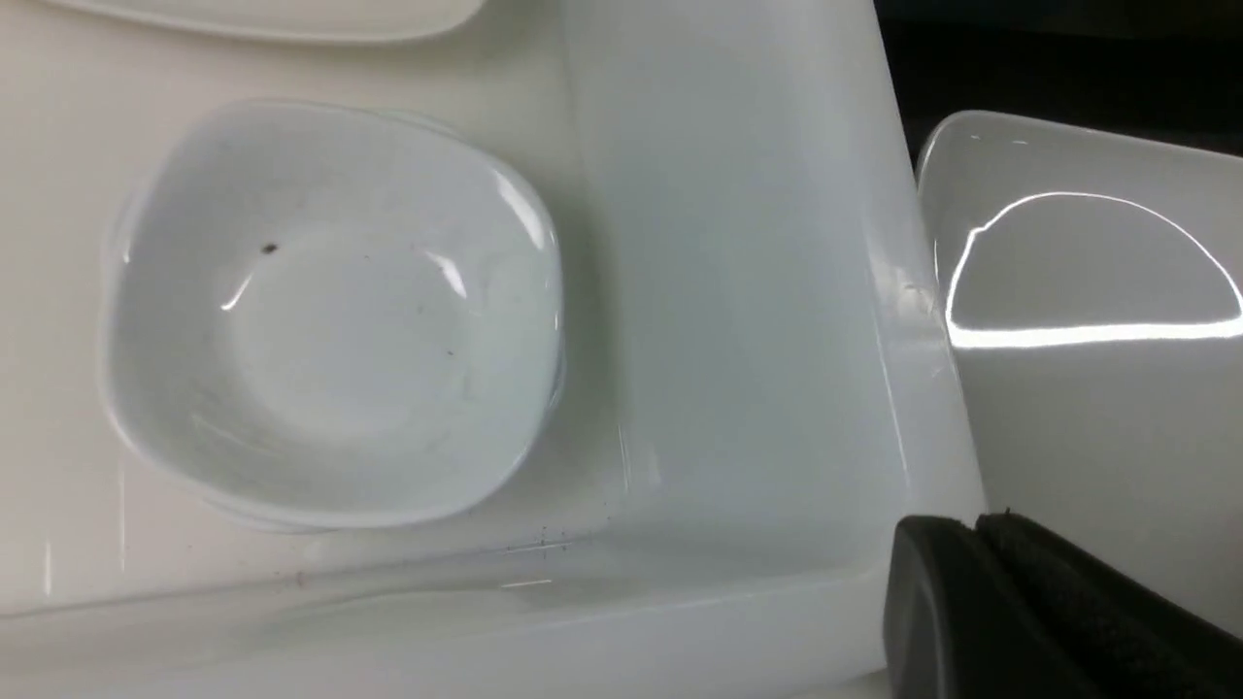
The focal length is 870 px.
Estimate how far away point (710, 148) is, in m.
0.25
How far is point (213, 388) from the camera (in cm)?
26.0
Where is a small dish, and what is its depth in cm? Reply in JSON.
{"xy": [331, 310], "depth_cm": 28.4}
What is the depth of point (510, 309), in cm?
29.1
